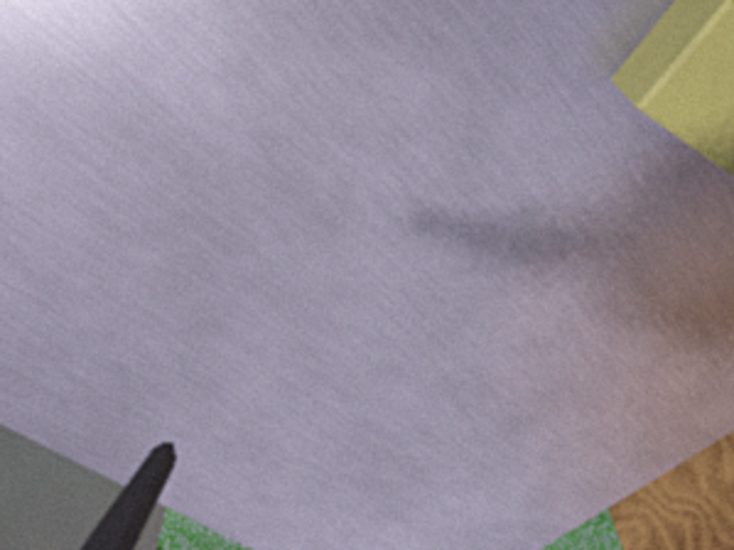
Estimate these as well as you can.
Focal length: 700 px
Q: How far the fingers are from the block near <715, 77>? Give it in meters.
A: 0.121 m
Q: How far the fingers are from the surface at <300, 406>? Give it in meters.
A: 0.150 m
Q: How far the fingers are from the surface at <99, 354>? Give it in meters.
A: 0.163 m
